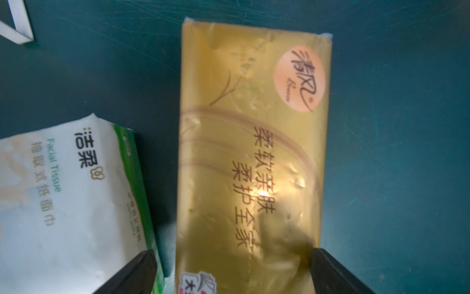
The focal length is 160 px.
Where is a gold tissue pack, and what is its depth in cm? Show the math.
Position in the image: (255, 74)
Edges: (179, 156), (324, 160)
Size in the image = √((324 − 179)² + (160 − 156)²) = 145 px
Real size ≈ 7.8 cm
Distance = focal length × real size / size in the image = 160 × 7.8 / 145 = 8.6 cm
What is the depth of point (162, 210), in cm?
15.2
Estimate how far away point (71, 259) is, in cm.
9.8
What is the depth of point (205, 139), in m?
0.083
